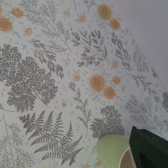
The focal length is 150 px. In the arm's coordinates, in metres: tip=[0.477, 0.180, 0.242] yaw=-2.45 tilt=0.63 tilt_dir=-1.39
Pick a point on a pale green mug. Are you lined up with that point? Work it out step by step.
Pale green mug: pixel (111, 150)
Spot straight below the gripper: (32, 111)
Gap right in the image: about 0.140 m
Gap up in the image: about -0.072 m
Image right, in the arm's axes = (cos(yaw), sin(yaw)) = (cos(-2.45), sin(-2.45)) = (-0.770, -0.638)
Image up, in the arm's axes = (-sin(yaw), cos(yaw)) = (0.638, -0.770)
Move = gap right * image right + gap up * image up = 0.140 * (-0.770, -0.638) + (-0.072) * (0.638, -0.770) = (-0.154, -0.034) m
New position = tip + move = (0.477, 0.180) + (-0.154, -0.034) = (0.323, 0.146) m
Length of the move = sqrt((-0.154)^2 + (-0.034)^2) = 0.158 m
Lined up (within 0.02 m)? 0.158 >= 0.02, so no
